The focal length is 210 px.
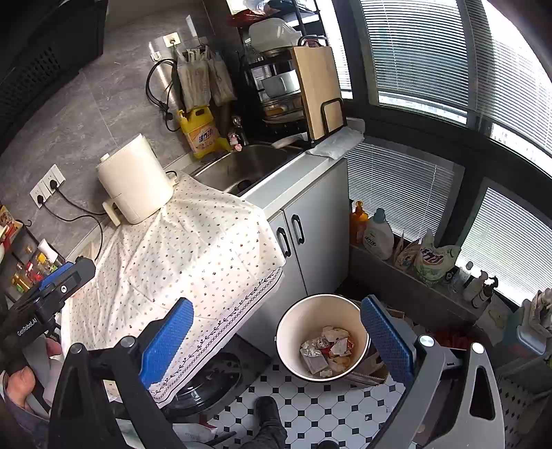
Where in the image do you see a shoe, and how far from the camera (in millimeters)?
(273,417), 795 millimeters

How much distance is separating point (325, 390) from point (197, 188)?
1.127 meters

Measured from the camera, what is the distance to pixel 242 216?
1.620ft

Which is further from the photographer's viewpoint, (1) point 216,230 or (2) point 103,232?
(2) point 103,232

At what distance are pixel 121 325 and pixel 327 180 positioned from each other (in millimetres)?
713

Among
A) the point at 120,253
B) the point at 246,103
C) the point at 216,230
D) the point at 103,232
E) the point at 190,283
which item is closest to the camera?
the point at 190,283

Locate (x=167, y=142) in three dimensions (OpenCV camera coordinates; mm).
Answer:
(-464, -403, 765)

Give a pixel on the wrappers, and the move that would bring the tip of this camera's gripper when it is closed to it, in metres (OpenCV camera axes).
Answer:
(328, 349), offset (0.175, 0.342, 0.501)

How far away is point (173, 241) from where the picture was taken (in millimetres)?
506

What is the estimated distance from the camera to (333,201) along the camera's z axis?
737 millimetres

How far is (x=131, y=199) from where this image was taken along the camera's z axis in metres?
0.560

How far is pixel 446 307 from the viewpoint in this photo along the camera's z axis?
717 mm

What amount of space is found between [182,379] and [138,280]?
0.341m

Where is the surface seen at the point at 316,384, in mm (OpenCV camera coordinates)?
(218, 795, 927)

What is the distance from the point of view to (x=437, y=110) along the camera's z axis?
428 millimetres

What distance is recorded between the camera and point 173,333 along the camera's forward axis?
0.089m

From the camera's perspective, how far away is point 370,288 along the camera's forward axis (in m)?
1.138

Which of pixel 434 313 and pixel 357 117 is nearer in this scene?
pixel 357 117

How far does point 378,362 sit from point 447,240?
0.578 m
